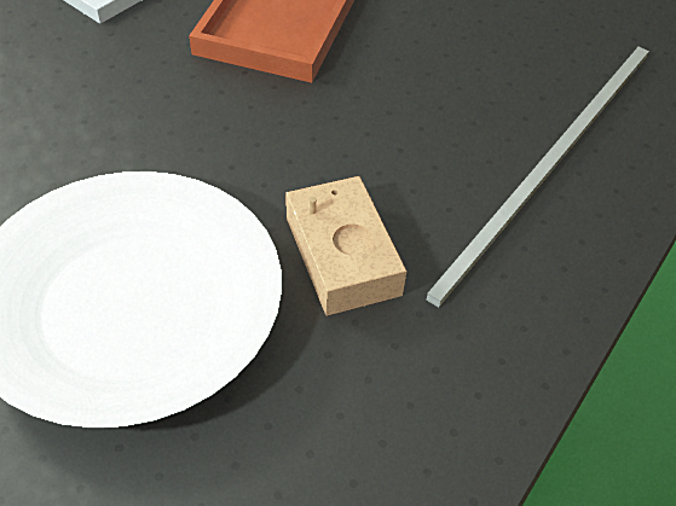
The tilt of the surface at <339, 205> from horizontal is 0 degrees.
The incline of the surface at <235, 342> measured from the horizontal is 32 degrees.
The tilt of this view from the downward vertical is 39 degrees.
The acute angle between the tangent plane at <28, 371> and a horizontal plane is 32 degrees.
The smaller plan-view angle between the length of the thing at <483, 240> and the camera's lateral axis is 53 degrees.
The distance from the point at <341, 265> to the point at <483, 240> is 96 millimeters.
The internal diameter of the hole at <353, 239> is 24 millimeters.
